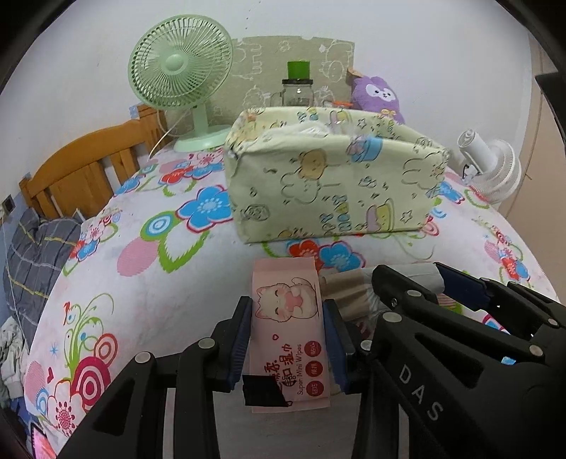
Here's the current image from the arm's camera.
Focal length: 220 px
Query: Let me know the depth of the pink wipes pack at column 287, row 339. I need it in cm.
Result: Its depth is about 10.5cm.
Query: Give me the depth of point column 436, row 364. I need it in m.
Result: 0.041m from the camera.
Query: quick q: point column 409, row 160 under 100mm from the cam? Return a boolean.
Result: false
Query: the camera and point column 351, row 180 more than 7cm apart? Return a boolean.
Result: true
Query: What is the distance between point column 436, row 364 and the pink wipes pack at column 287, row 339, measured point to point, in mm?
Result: Roughly 77mm.
